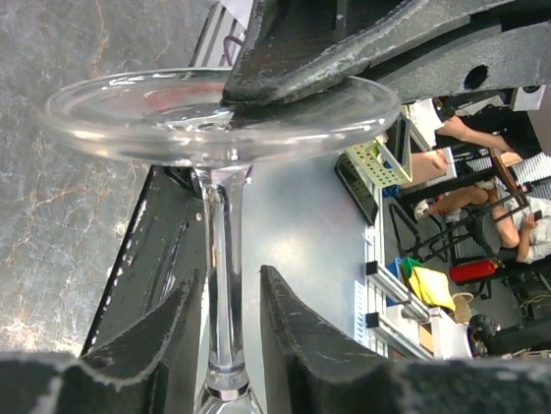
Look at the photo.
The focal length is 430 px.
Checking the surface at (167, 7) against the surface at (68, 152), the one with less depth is the surface at (68, 152).
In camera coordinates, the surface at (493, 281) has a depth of 13.1 feet.
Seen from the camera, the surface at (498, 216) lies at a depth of 11.6 feet.
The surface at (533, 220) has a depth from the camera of 11.6 feet.
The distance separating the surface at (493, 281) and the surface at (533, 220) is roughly 2.4 feet.
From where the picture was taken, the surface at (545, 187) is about 12.6 feet away.
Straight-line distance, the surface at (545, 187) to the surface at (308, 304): 12.8 feet.
